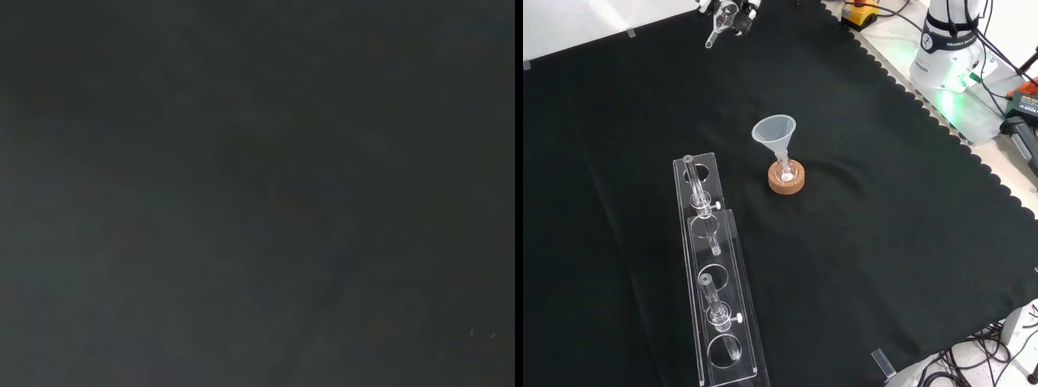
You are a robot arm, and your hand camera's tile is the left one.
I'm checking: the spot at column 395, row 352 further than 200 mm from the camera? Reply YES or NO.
YES
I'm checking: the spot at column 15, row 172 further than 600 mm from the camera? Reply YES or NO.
NO
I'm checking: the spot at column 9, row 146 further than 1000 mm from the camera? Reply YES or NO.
NO
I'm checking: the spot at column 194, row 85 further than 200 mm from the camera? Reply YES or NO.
YES
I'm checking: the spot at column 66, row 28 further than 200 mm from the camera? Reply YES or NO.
YES
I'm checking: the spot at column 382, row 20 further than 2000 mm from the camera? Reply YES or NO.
NO
